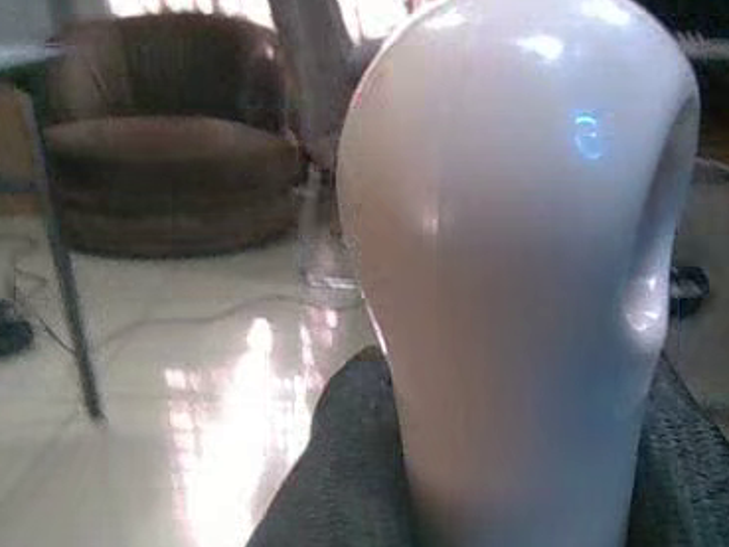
Need depth of the spot at pixel x=621, y=279 from the camera. [inches]
=> Approx. 2.3 in.
what depth is the spot at pixel x=463, y=445 at
[inches]
=> Approx. 2.3 in.
How far do you reckon the spot at pixel x=621, y=279 is from the spot at pixel x=344, y=496 (inches)?
=> Approx. 1.1 in.
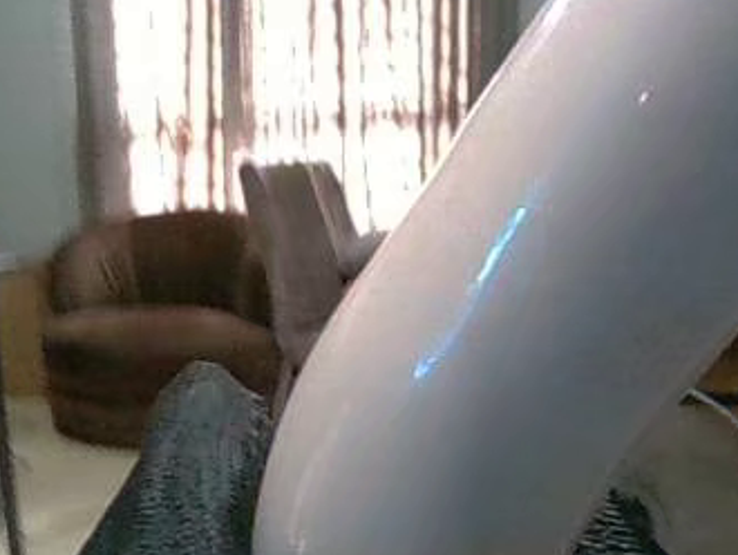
Need depth of the spot at pixel x=571, y=482 from the camera. [inches]
=> Approx. 2.6 in.
what depth is the spot at pixel x=367, y=283 at
[inches]
=> Approx. 3.0 in.
How far do you reckon the spot at pixel x=432, y=549 is from the spot at pixel x=367, y=283 (inches)?
=> Approx. 0.9 in.
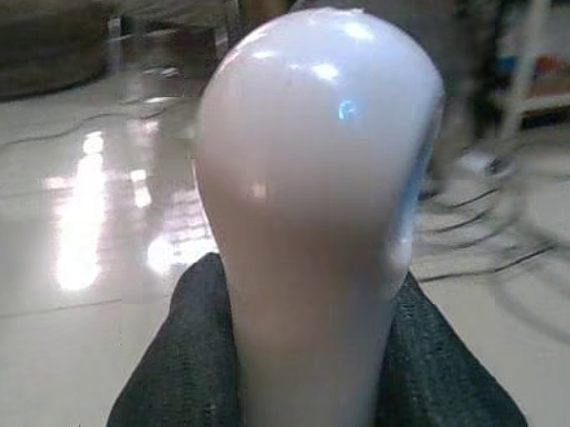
Need depth of the spot at pixel x=535, y=276 from the camera. [inches]
=> Approx. 39.3 in.
what depth is the spot at pixel x=390, y=357 at
[inches]
=> Approx. 3.0 in.
How far do you reckon the spot at pixel x=535, y=276 is from the spot at pixel x=18, y=423 (inches)?
=> Approx. 36.5 in.
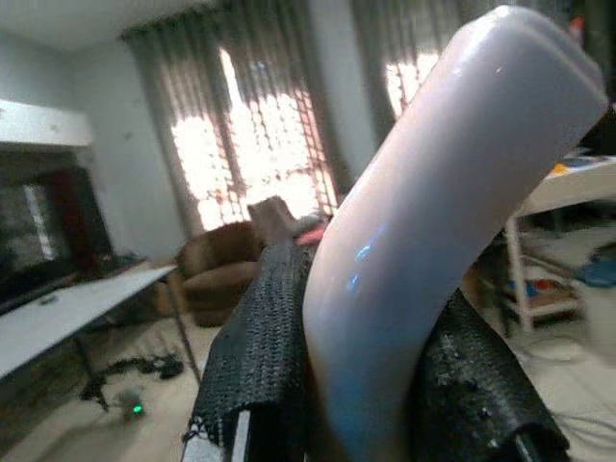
Need depth of the spot at pixel x=384, y=343 from the camera. [inches]
=> Approx. 2.4 in.
what depth is the spot at pixel x=563, y=150 at
[inches]
=> Approx. 2.7 in.
How far do you reckon the spot at pixel x=525, y=190 is from the spot at pixel x=563, y=150 (inches)?
=> Approx. 0.4 in.
